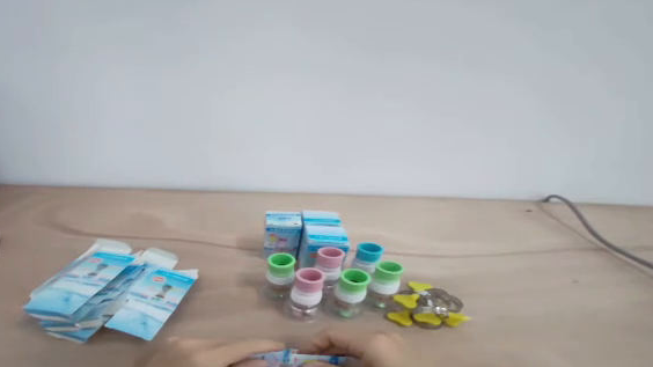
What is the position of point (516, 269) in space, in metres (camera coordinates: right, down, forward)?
(0.240, 0.150, 0.518)

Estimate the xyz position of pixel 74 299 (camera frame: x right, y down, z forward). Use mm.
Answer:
(-217, 129, 270)

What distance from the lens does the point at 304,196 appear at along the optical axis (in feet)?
2.232

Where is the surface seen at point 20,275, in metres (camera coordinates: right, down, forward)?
(-0.385, 0.148, 0.388)

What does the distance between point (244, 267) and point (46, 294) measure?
8.63 inches

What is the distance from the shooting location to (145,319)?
29.4cm

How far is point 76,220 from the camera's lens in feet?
1.596

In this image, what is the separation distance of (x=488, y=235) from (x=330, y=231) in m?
0.302

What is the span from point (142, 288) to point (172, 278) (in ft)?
0.121

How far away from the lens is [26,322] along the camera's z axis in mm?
298

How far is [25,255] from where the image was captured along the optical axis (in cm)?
41.6

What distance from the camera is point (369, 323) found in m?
0.356

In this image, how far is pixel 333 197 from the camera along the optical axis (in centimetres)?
70.6

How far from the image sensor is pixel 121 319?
0.284m

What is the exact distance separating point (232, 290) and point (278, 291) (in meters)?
0.058

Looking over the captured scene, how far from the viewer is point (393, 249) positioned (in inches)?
20.84
